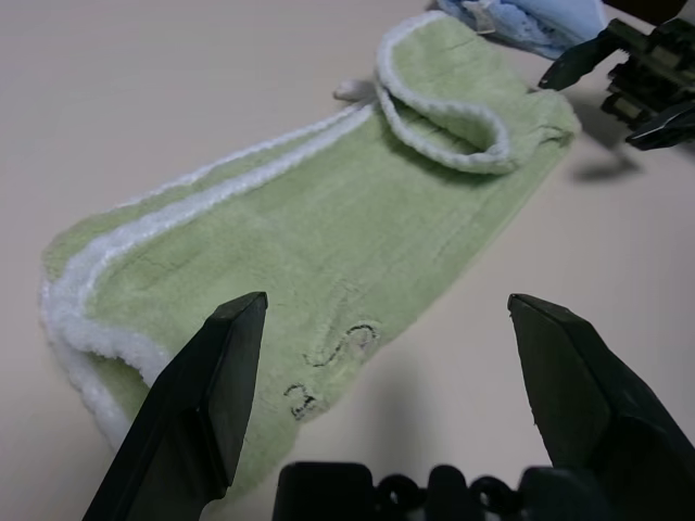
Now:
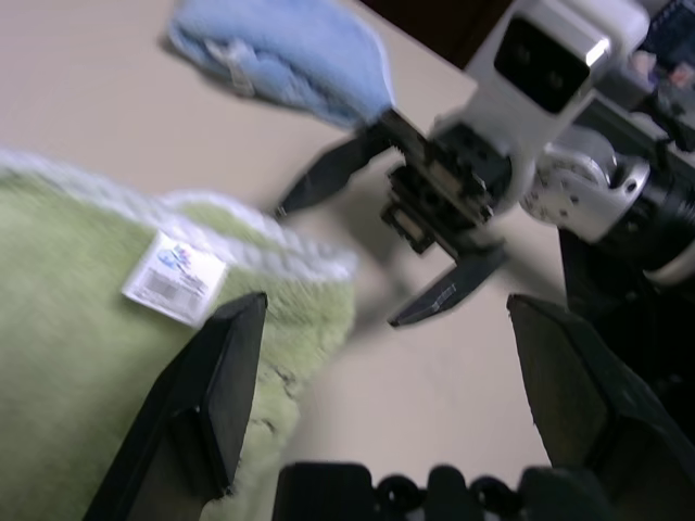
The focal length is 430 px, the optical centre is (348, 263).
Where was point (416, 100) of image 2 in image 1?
hidden
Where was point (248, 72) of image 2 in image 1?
[493, 16]
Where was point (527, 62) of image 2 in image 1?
out of view
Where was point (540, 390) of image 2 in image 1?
on the gripper
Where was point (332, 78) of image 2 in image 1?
[558, 19]
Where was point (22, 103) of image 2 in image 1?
[367, 34]
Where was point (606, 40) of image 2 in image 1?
out of view
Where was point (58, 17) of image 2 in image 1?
out of view
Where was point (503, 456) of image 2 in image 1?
out of view
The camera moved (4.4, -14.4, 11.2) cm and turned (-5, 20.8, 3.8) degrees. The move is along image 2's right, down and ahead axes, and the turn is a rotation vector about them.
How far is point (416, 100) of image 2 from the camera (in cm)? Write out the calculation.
In image 1: hidden, so can't triangulate
Estimated depth ≈ 42.6 cm
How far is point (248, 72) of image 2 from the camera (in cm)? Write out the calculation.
In image 1: (493, 16)
Lens distortion: small
Without the rotation = (493, 16) rotated by (5, -20.8, -3.8) degrees = (317, -27)
Parallax in y = -27 − 72 = -99 px
Pixels from centre = -27 − 263 = -290 px
Depth = (focal length × move down − pixels from centre × move ahead) / parallax = (430 × (-14.4) − (-290) × 11.2) / (-99) = (-6192 − (-3248)) / (-99) = -2944 / (-99) = 29.7 cm
